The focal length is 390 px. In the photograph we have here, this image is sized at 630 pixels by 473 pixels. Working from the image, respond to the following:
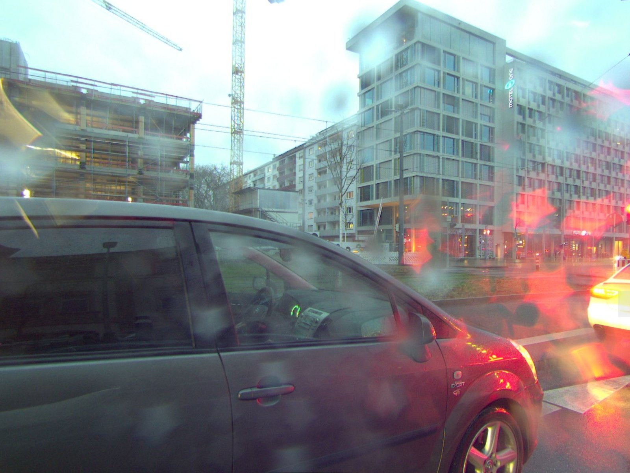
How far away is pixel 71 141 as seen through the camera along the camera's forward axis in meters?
37.7

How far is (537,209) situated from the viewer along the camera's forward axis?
67449 mm

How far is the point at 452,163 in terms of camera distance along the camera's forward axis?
59445 millimetres

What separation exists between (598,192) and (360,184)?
49.8 meters

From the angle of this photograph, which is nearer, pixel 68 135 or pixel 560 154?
pixel 68 135

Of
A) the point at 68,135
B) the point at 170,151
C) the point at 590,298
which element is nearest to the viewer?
the point at 590,298

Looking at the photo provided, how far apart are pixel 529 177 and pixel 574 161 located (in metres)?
14.9

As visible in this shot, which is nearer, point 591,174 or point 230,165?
point 230,165

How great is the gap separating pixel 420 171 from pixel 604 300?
172 ft

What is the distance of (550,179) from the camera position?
69.1 m

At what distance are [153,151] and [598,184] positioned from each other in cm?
8196

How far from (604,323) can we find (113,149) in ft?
164

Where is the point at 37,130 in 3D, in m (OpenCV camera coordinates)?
(-25.46, -9.36, 35.42)

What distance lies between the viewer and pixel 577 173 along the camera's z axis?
73.6 metres

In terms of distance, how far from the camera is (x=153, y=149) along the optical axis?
4574cm

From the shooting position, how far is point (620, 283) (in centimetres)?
543

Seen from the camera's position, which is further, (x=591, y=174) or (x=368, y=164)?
(x=591, y=174)

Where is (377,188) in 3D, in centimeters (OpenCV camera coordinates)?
(1008, -748, 6261)

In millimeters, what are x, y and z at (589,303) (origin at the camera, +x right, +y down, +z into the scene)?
(4032, 944, 5722)

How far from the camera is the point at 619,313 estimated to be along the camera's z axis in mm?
5345

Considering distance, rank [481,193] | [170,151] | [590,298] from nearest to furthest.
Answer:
[590,298] < [170,151] < [481,193]

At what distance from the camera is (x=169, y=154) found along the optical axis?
48432 millimetres

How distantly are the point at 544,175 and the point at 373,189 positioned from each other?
31.1 m
